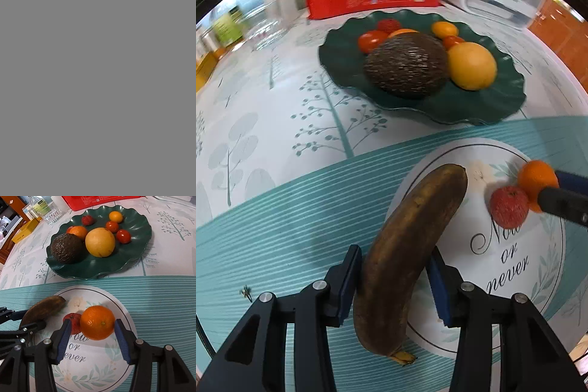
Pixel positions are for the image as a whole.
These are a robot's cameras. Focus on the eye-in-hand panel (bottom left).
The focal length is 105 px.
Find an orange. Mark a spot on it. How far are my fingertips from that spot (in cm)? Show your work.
Where the fingertips would meet: at (93, 322), depth ≈ 12.9 cm
Orange: at (97, 322), depth ≈ 11.6 cm
Forward = object depth - fingertip depth = 11.6 - 12.9 = -1.3 cm
Right of the fingertips ≈ 0.4 cm
Down from the fingertips ≈ -0.4 cm
Distance = √(forward² + right² + down²) = √((-1.3)² + 0.4² + (-0.4)²) = 1.4 cm
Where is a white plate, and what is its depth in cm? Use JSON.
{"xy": [102, 355], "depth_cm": 13.5}
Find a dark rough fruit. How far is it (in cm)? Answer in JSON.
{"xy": [66, 248], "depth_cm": 16.5}
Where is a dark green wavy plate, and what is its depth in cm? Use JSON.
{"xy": [140, 227], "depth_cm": 16.6}
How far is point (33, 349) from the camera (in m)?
0.067
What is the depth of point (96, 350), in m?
0.141
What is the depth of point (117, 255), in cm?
17.3
